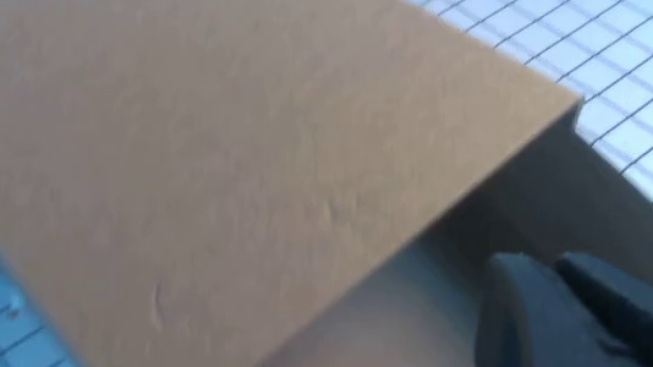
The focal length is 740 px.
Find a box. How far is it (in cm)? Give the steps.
Position in the image: (246, 170)
Opposite edges: (56, 326), (441, 24)
Size in pixels = sqrt((441 - 56)^2 + (326 - 24)^2) = 489 px
True size: about 26.9 cm
Distance from the camera = focal length * true size / size in pixels = 740 * 26.9 / 489 = 40.7 cm
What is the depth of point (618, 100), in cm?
70.0
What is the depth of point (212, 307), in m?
0.334
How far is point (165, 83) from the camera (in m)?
0.431
